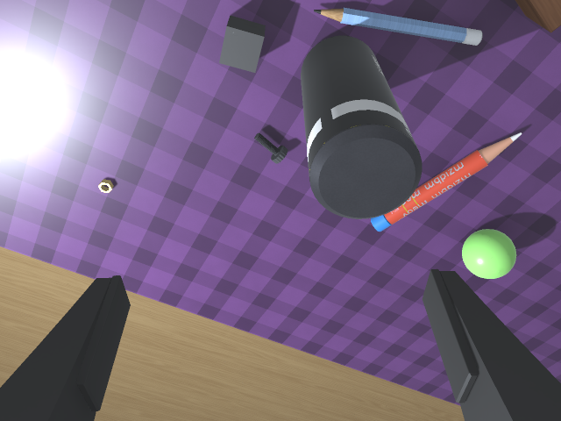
**i need the depth for the ball at pixel column 489, row 253
A: 0.378 metres
B: 0.220 metres**
A: 0.378 metres

**What depth would a depth sensor at the camera report for the nut at pixel column 103, row 188?
A: 0.379 metres
B: 0.221 metres**
A: 0.379 metres

**Report the depth value at the surface at column 556, row 154.
A: 1.360 metres
B: 0.362 metres
C: 0.562 metres
D: 0.875 metres**
B: 0.362 metres

**which is nearer, the block at pixel column 242, row 44 or the surface at column 227, row 146
A: the surface at column 227, row 146
B: the block at pixel column 242, row 44**
B: the block at pixel column 242, row 44

**how far is it the block at pixel column 242, row 44 to the can at pixel column 355, row 132
A: 0.122 metres
B: 0.179 metres**
A: 0.122 metres

